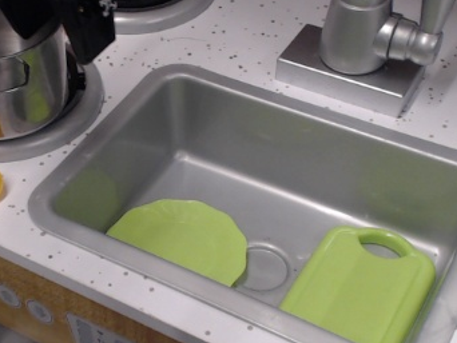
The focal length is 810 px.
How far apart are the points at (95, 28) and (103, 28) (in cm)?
0.7
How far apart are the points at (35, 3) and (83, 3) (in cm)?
7.4
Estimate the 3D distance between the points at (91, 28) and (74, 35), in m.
0.013
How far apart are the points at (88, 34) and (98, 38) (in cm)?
2.0
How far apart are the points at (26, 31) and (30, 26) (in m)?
0.004
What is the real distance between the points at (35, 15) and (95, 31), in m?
0.057
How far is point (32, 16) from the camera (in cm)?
49.4
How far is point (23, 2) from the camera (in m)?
0.483
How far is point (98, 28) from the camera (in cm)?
45.9
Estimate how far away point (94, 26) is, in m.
0.455
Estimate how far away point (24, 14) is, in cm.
48.8
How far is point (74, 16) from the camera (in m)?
0.431
